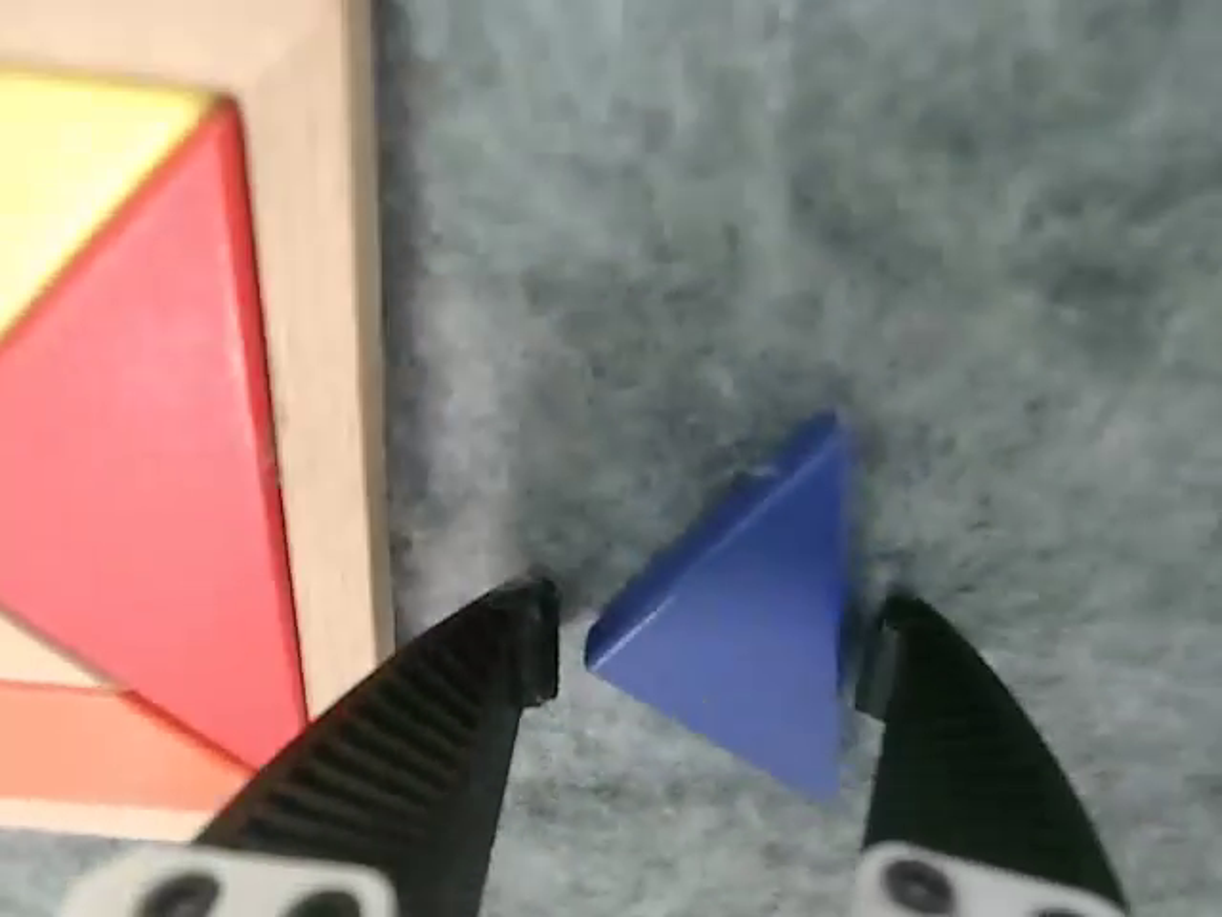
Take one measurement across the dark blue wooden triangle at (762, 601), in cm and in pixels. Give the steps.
Real span ≈ 2.9 cm
Endpoints: (620, 595), (845, 606)
Span in pixels = √((845 - 620)² + (606 - 595)²) = 225 px
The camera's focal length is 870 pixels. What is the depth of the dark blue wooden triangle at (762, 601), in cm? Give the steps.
Depth = focal length · real span / span in pixels = 870 · 2.9 / 225 = 11.2 cm
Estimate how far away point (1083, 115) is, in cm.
8.3
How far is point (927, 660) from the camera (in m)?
0.101
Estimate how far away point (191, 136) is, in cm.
7.9
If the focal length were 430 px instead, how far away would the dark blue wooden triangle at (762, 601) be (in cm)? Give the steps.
Depth = focal length · real span / span in pixels = 430 · 2.9 / 225 = 5.5 cm
